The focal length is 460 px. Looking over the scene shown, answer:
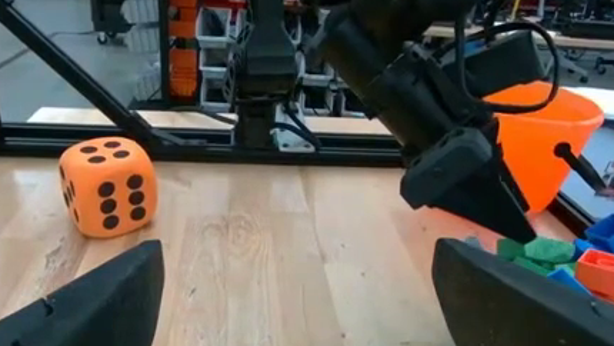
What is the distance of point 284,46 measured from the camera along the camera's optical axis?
0.567 m

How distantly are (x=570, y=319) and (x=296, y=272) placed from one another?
37.3 centimetres

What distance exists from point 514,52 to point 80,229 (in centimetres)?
39.7

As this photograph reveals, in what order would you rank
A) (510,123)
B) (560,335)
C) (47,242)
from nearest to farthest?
(560,335)
(47,242)
(510,123)

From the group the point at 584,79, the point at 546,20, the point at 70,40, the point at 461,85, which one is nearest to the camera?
the point at 461,85

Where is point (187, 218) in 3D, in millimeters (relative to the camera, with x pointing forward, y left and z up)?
(489, 130, -49)

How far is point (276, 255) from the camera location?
1.484 feet

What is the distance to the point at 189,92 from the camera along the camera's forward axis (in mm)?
2554

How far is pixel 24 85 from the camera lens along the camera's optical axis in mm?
2797

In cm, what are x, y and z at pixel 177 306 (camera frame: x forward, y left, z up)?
(37.4, 10.9, -11.2)

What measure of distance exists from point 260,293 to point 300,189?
0.191 meters

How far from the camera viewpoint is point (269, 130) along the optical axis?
0.621m

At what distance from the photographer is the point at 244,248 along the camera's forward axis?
0.455 m

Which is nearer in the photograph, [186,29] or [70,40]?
[186,29]

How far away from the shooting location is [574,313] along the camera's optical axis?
72 mm

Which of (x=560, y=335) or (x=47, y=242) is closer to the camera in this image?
(x=560, y=335)

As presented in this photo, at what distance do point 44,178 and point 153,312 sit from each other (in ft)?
1.698

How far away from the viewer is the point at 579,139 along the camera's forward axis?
49.3cm

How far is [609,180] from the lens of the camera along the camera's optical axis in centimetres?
191.0

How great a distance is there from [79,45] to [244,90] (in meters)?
3.574

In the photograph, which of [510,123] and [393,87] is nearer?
[393,87]

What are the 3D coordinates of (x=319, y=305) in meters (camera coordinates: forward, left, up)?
(0.398, -0.009, -0.113)

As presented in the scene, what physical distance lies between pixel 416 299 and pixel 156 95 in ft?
8.146
